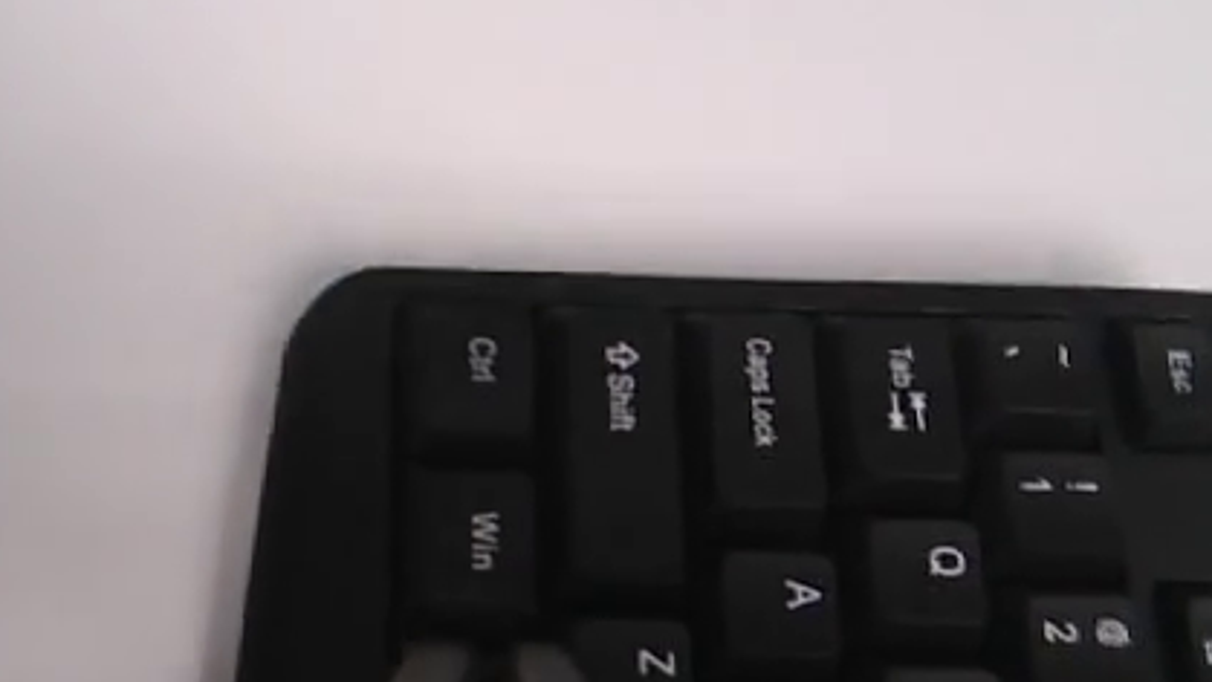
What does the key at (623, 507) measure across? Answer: around 1.5 cm
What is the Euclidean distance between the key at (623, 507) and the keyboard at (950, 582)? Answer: around 4.2 cm
